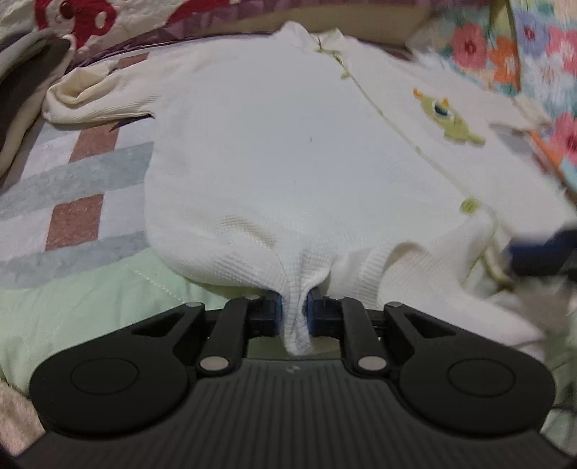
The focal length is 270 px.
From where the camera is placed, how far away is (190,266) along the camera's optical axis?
15.6 cm

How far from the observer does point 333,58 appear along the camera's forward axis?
0.45 m

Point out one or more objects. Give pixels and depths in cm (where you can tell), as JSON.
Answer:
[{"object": "red-and-white quilt", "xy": [90, 14]}, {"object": "pale green cover", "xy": [90, 288], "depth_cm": 16.4}, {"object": "floral cloth", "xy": [522, 47]}, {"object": "cream baby garment", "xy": [288, 144], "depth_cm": 27.8}]

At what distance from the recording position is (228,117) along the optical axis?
29.4 cm

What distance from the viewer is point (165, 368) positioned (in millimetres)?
57

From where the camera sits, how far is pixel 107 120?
0.939 ft

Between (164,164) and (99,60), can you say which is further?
(99,60)

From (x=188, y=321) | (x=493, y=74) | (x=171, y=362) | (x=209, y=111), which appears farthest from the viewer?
(x=493, y=74)

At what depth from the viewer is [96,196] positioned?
220mm

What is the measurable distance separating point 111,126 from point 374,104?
1.254 feet

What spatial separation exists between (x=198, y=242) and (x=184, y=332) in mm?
97

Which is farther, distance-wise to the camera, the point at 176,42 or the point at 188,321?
the point at 176,42

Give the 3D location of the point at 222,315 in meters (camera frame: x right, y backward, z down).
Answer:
(-0.025, -0.091, 0.032)

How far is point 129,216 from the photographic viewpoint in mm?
214

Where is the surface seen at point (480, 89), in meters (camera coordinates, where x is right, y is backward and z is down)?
(0.591, -0.609, -0.430)

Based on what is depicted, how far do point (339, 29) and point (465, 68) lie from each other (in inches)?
17.00

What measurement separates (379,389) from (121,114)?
398mm

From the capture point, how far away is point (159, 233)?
0.600 feet
